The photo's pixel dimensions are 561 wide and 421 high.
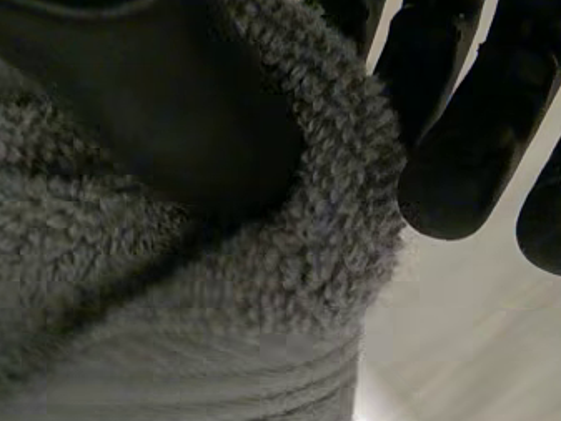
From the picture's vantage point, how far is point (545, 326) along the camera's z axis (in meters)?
0.552

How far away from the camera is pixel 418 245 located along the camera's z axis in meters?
0.635

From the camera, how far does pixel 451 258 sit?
613 millimetres

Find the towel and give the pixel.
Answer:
[49, 381]

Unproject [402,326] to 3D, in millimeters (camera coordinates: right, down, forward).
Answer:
(118, 113, 624)

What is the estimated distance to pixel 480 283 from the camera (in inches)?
23.33

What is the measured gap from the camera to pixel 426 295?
61.7cm

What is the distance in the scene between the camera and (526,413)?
1.779 feet

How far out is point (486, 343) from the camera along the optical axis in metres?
0.576

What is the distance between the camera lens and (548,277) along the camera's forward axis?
561 millimetres

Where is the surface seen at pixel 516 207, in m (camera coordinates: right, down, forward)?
(0.219, -0.004, 0.592)
